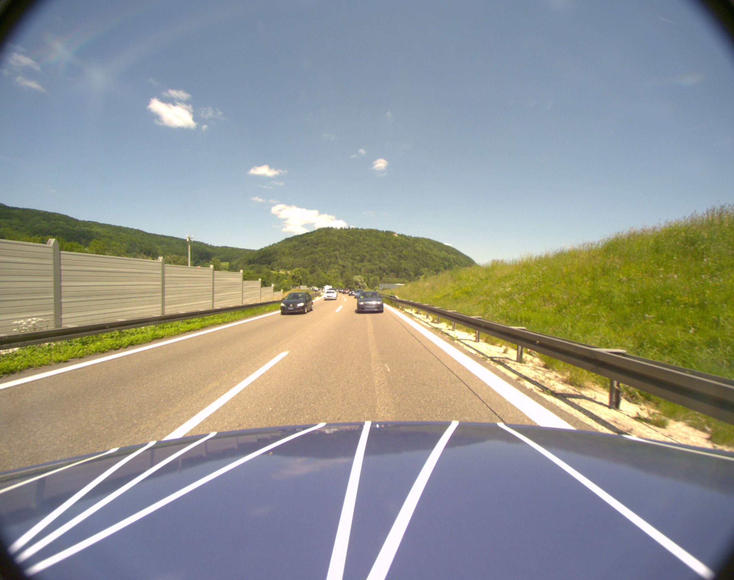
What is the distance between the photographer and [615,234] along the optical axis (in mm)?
11430

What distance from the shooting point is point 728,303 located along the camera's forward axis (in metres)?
5.22

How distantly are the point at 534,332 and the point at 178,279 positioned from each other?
15256mm

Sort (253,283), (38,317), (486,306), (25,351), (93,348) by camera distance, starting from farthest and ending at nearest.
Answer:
(253,283)
(486,306)
(38,317)
(93,348)
(25,351)

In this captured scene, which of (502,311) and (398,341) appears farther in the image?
(502,311)

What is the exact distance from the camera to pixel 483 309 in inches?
472

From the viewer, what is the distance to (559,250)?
52.9 ft

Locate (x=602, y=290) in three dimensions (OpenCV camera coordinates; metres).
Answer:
(7.57, -0.09, 8.33)

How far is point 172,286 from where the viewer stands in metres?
12.5

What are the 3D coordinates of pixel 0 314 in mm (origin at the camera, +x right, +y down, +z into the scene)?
(-9461, 549, 6628)

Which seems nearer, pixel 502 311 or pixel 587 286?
pixel 587 286

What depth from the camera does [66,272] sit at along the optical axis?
805 cm

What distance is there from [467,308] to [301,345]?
29.3ft

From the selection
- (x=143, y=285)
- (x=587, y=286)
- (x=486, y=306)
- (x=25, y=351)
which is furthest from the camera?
(x=486, y=306)

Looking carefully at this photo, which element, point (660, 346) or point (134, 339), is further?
point (134, 339)

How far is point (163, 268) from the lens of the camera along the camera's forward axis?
39.0 feet

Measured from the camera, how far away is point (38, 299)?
7.36 metres

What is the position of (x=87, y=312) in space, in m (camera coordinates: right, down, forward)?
(-9.49, 0.66, 8.72)

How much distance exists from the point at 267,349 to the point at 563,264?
542 inches

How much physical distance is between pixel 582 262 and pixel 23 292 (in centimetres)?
1939

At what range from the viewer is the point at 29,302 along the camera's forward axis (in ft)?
23.6

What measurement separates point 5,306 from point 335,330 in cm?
904

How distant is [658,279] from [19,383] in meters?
15.1
